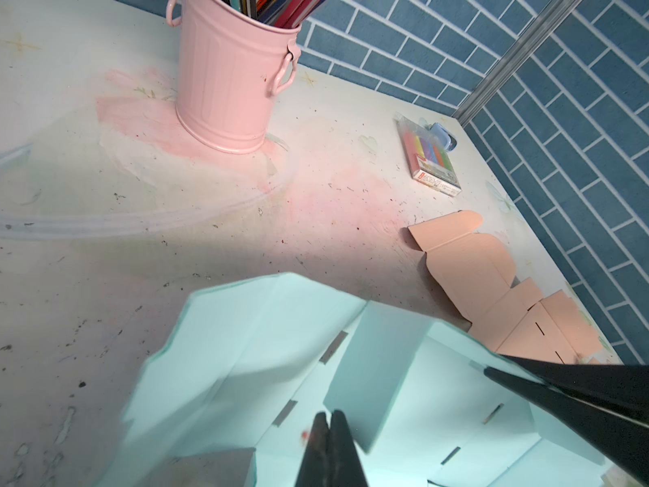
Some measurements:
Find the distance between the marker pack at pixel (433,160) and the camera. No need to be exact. 0.49 m
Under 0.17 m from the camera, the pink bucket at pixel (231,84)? nope
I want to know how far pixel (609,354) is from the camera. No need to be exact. 0.49 m
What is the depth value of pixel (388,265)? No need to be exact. 0.32 m
